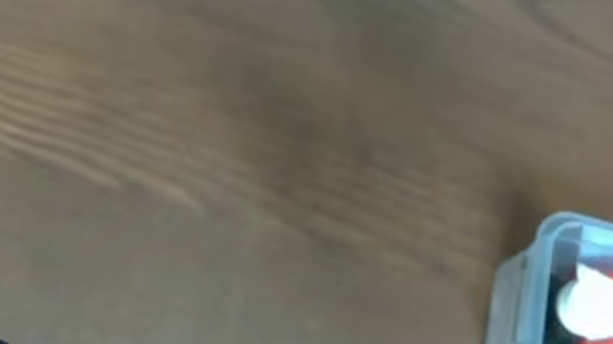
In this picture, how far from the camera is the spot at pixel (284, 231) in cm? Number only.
46.8
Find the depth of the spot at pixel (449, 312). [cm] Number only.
46.4
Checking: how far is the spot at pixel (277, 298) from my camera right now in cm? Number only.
45.4
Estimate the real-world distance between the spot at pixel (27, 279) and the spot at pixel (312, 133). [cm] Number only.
21.8
